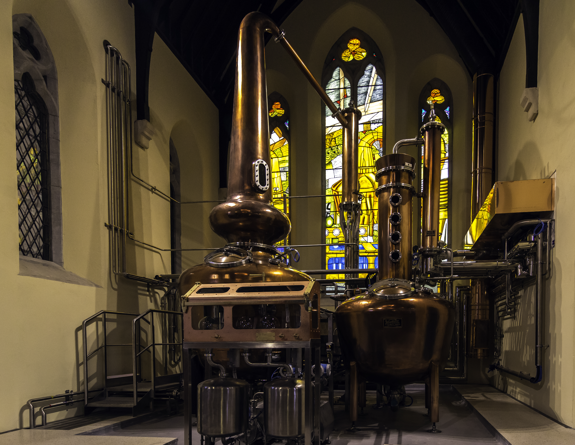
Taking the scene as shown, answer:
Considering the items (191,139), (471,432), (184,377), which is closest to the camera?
(184,377)

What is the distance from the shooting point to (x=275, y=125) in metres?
11.1

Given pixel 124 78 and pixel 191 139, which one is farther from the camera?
pixel 191 139

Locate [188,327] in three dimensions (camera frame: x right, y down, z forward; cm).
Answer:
(-71, 75, 359)

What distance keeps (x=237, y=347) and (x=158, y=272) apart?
4758mm

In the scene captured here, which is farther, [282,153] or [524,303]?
[282,153]

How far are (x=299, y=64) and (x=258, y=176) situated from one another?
3061 mm

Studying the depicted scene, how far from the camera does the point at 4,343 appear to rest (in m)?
4.54

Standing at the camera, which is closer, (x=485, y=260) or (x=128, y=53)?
(x=485, y=260)

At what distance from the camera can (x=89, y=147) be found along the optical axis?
6.31 m

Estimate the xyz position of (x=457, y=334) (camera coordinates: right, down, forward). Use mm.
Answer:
(2908, 1918, 8586)

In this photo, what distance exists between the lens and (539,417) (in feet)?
16.3

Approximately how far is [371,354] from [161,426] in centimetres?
223

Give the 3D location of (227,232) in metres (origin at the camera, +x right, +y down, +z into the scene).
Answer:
(-0.57, 0.10, 4.80)

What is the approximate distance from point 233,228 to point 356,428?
2.33m

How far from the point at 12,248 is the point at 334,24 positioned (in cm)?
841

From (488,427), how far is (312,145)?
22.8 feet

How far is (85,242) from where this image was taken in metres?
6.13

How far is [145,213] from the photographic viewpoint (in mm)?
7559

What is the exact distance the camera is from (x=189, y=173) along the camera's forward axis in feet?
31.9

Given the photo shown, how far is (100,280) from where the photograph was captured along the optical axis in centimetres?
619

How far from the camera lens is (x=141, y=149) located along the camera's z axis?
7.51m

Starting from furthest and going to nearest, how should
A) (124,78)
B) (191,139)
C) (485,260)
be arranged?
1. (191,139)
2. (124,78)
3. (485,260)
